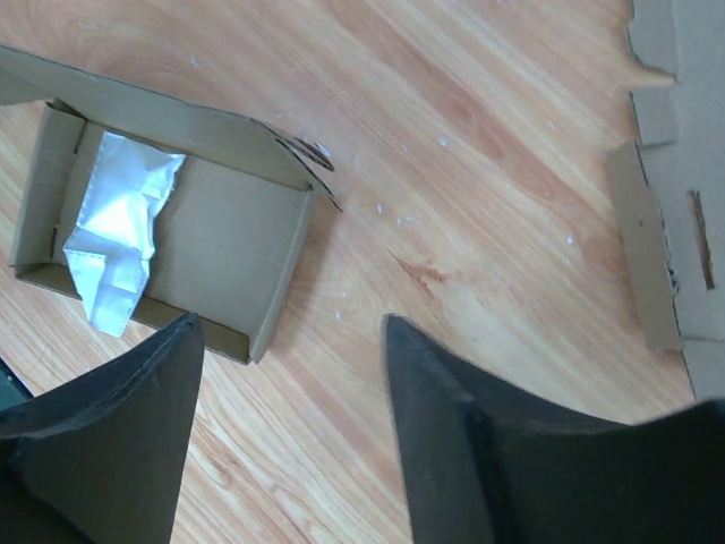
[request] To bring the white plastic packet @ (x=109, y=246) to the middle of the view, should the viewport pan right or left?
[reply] Left
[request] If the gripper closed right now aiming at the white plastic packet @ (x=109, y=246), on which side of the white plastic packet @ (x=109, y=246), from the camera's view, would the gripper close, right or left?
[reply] Right
